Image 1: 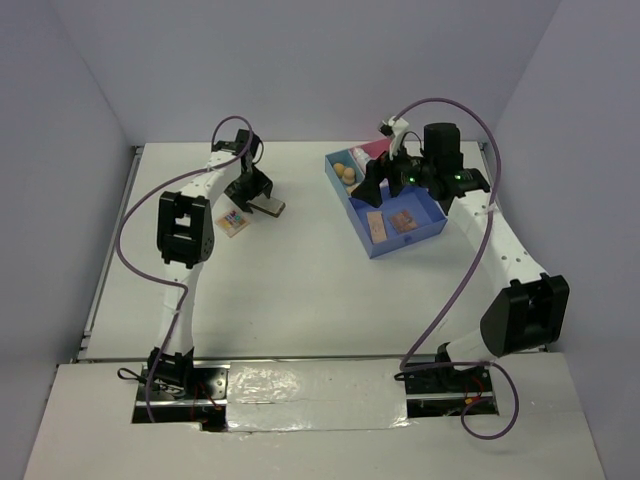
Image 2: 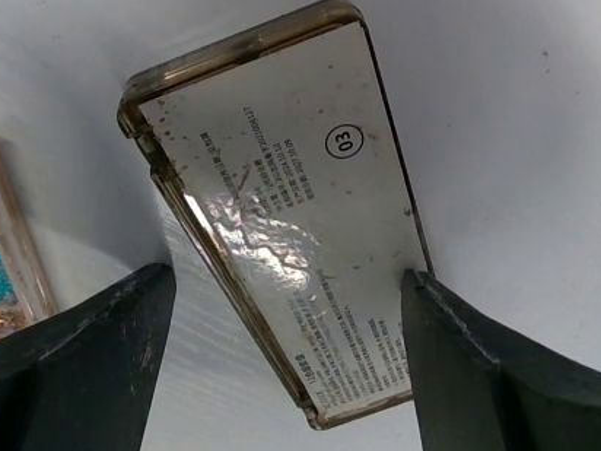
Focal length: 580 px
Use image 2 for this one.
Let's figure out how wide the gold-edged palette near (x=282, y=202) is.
5.2 cm.
